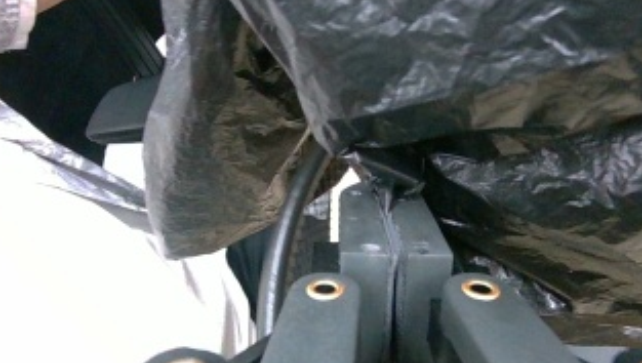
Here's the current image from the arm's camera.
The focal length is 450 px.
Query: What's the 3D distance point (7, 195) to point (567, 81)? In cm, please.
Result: About 36.8 centimeters.
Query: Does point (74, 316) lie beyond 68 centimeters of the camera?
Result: No.
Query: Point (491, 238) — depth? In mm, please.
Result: About 98 millimeters.
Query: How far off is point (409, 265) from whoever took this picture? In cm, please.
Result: About 7.9 centimeters.
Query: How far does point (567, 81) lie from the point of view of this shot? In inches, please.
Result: About 2.7 inches.
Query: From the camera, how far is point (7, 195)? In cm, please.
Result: About 32.5 centimeters.
